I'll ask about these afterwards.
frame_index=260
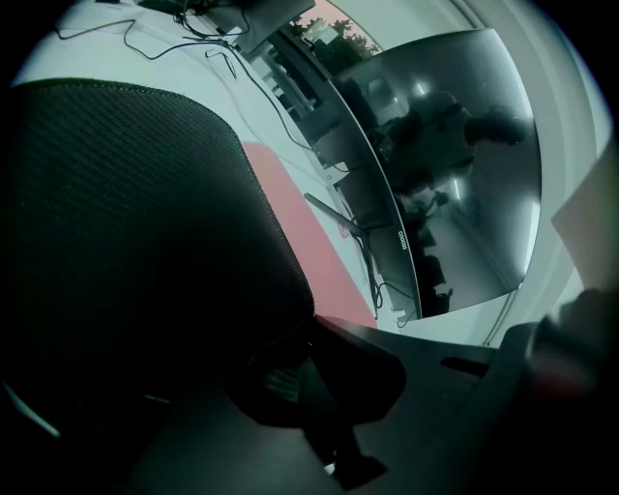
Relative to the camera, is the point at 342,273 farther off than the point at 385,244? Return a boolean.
False

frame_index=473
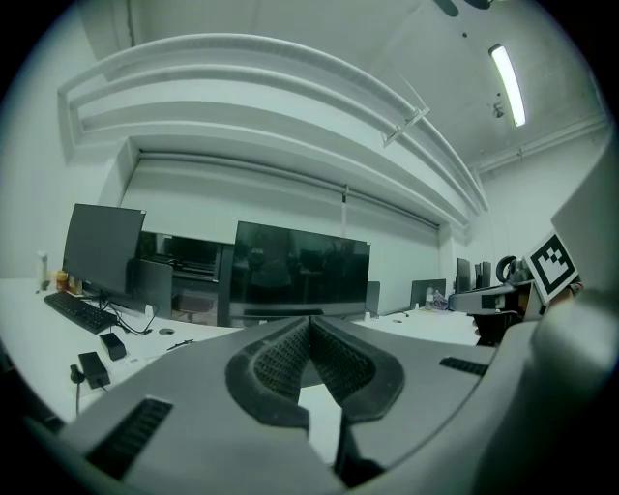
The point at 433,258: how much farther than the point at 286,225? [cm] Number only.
73.5

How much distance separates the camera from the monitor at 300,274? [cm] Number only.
58.7

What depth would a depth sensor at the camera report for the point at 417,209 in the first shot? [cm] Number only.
22.1

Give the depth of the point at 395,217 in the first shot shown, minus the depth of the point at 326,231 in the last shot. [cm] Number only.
-92.6

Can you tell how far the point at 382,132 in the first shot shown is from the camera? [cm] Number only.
17.5

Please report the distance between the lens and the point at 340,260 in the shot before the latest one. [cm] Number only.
26.0

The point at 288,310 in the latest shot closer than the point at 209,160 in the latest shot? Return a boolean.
True

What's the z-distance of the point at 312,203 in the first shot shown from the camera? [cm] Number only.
23.1

